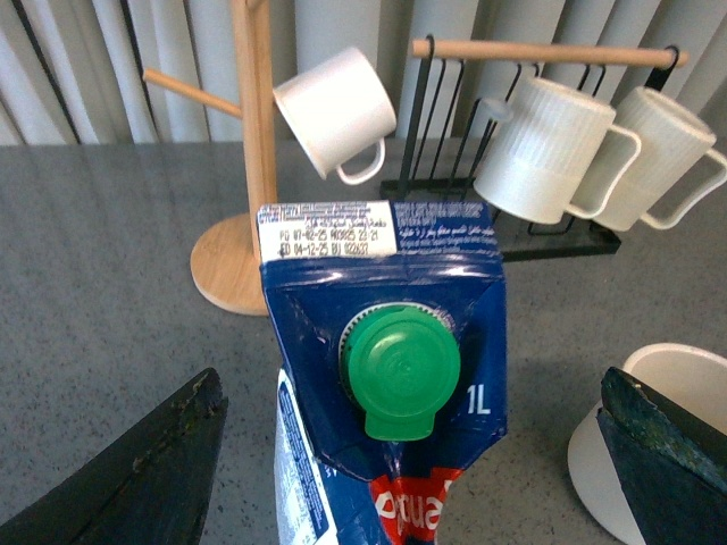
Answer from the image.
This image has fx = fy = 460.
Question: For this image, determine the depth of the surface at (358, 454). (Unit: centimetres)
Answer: Around 10.7 cm.

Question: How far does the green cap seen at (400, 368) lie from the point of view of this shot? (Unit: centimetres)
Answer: Around 11.1 cm.

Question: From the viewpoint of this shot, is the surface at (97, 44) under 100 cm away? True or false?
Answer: True.

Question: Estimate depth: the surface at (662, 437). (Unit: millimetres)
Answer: Around 79 mm.

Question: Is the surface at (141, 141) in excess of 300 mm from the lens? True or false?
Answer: True.

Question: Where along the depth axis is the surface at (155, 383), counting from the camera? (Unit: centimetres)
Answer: Around 30.7 cm.

